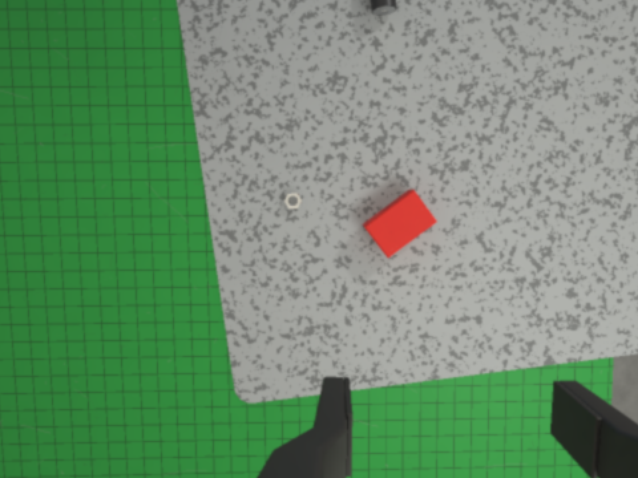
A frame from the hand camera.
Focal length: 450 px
so is the nut at (289, 205) left of the tool tip or what
(A) Yes
(B) No

(A) Yes

Tell me the along-axis distance from the gripper's tips to the spot at (255, 120).
(A) 14.3 centimetres
(B) 7.8 centimetres
(C) 26.1 centimetres
(D) 4.3 centimetres

(C) 26.1 centimetres

State the lateral offset of the spot at (255, 120) with respect to the gripper tips.
(A) 10.2 centimetres right
(B) 10.2 centimetres left

(B) 10.2 centimetres left

Project the fingertip-to-nut at (289, 205) vector onto the approach axis: how long is it?
(A) 9.3 centimetres
(B) 15.4 centimetres
(C) 25.4 centimetres

(C) 25.4 centimetres

Suppose you drive the end effector forward by 10 centimetres. Would you still come up short of the block at (399, 222)?
(A) No
(B) Yes

(B) Yes

By how much should the gripper move forward to bring its tips level with the spot at (449, 219)?
(A) 45.8 centimetres
(B) 26.2 centimetres

(B) 26.2 centimetres

